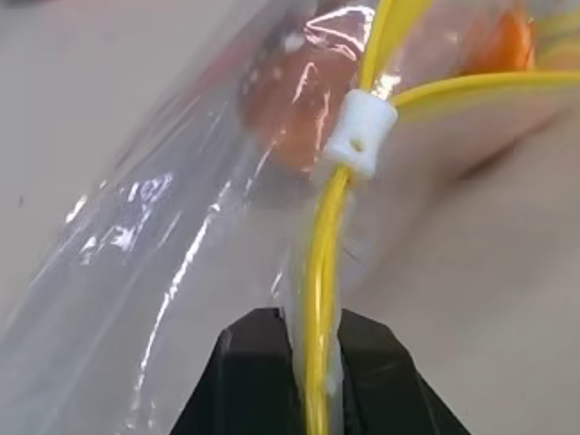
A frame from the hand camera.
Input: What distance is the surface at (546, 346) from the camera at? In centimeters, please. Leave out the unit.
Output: 13.5
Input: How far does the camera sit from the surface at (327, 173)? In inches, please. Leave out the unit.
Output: 3.5
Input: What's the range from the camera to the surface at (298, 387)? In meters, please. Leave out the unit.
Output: 0.072
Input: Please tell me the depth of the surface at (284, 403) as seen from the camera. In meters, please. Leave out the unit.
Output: 0.068
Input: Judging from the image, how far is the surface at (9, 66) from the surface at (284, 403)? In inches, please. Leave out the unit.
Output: 13.4
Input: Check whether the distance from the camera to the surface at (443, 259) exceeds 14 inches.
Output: no
